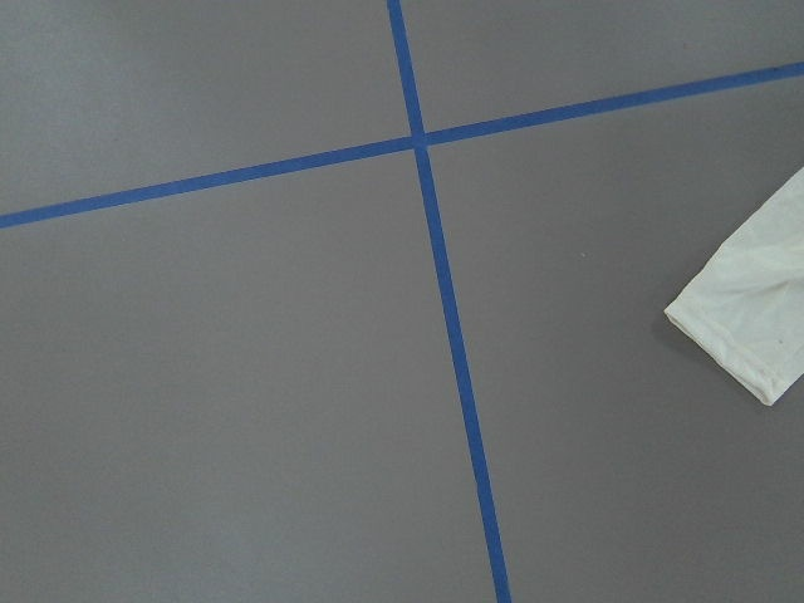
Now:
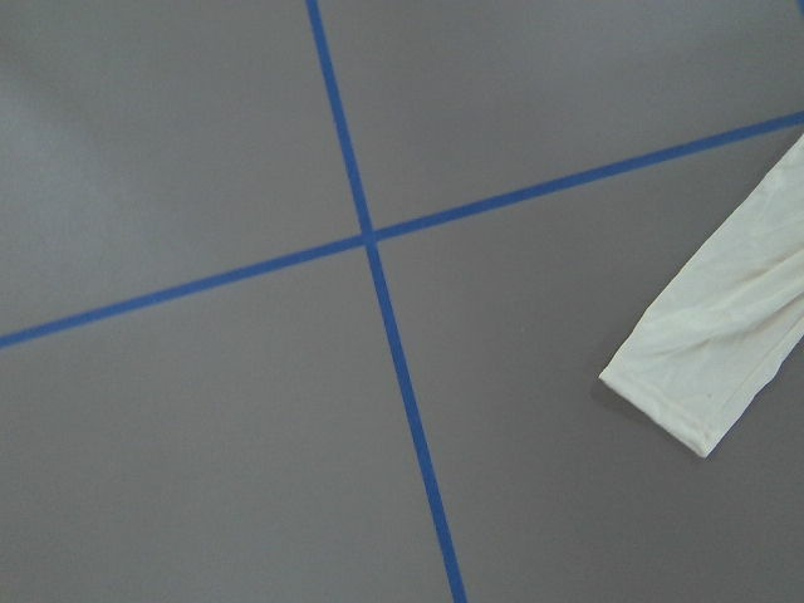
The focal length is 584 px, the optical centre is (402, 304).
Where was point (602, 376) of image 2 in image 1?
[667, 310]
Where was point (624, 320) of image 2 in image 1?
[697, 253]
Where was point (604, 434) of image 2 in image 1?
[663, 373]
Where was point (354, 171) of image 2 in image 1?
[409, 63]
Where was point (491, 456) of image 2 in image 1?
[537, 388]
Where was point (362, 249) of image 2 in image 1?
[411, 152]
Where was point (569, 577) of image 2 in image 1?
[610, 521]
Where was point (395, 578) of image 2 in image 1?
[423, 508]
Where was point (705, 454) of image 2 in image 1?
[770, 402]
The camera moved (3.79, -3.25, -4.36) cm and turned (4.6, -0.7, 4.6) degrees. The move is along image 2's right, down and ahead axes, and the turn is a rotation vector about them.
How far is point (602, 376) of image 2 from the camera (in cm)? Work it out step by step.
Same point in image 1: (667, 310)
Lens distortion: small
Without the rotation = (667, 310) rotated by (-4.6, 0.7, -4.6) degrees = (678, 335)
Shift in x = 678 − 602 = 76 px
Pixels from centre = 678 − 402 = 276 px
Depth = (focal length × move right − pixels from centre × move ahead) ÷ shift = (584 × 3.79 − 276 × (-4.36)) ÷ 76 = (2213.36 − (-1203.36)) ÷ 76 = 3416.72 ÷ 76 = 45.0 cm
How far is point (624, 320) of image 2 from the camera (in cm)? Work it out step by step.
Same point in image 1: (697, 253)
Lens distortion: small
Without the rotation = (697, 253) rotated by (-4.6, 0.7, -4.6) degrees = (701, 276)
Shift in x = 701 − 624 = 77 px
Pixels from centre = 701 − 402 = 299 px
Depth = (focal length × move right − pixels from centre × move ahead) ÷ shift = (584 × 3.79 − 299 × (-4.36)) ÷ 77 = (2213.36 − (-1303.64)) ÷ 77 = 3517 ÷ 77 = 45.7 cm
